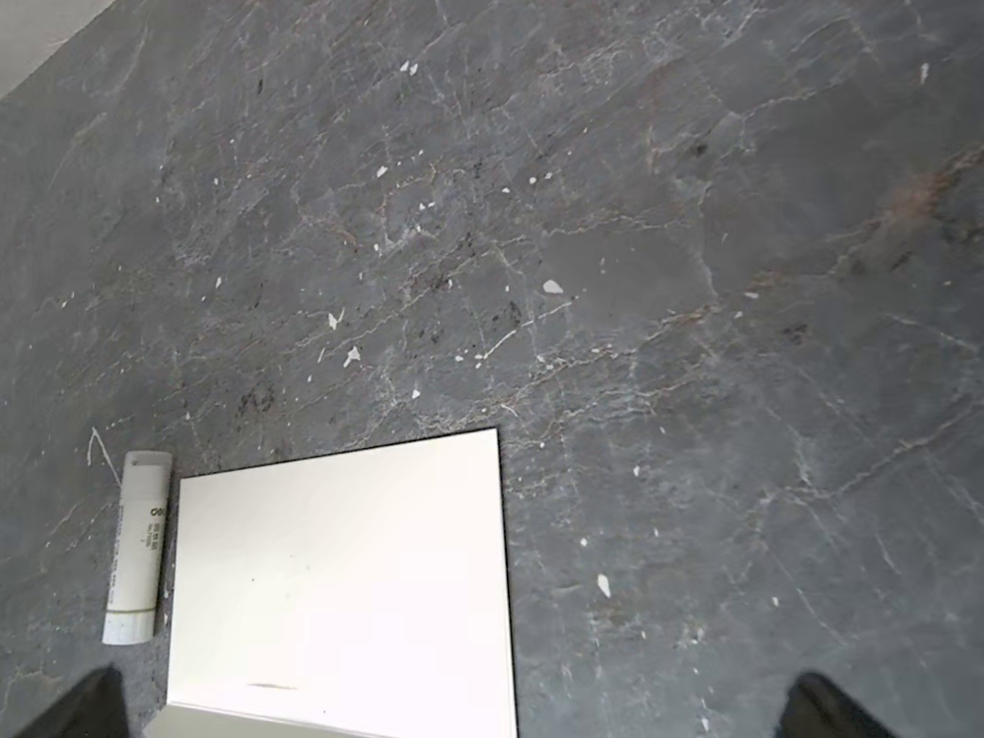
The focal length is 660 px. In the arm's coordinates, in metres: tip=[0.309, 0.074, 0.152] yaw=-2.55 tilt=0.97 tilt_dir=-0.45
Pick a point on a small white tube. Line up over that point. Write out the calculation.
Small white tube: at (147, 466)
Going straight down, the gripper lands at: (723, 622)
Offset right in the picture ~ -0.308 m
Offset up in the picture ~ 0.066 m
Picture right, in the arm's axes = (cos(yaw), sin(yaw)) = (cos(-2.55), sin(-2.55)) = (-0.830, -0.558)
Picture up, in the arm's axes = (-sin(yaw), cos(yaw)) = (0.558, -0.830)
Move = offset right * picture right + offset up * picture up = -0.308 * (-0.830, -0.558) + 0.066 * (0.558, -0.830) = (0.292, 0.117) m
New position = tip + move = (0.309, 0.074) + (0.292, 0.117) = (0.601, 0.191) m
Length of the move = sqrt(0.292**2 + 0.117**2) = 0.315 m
Already lined up (within 0.02 m)? 0.315 >= 0.02, so no
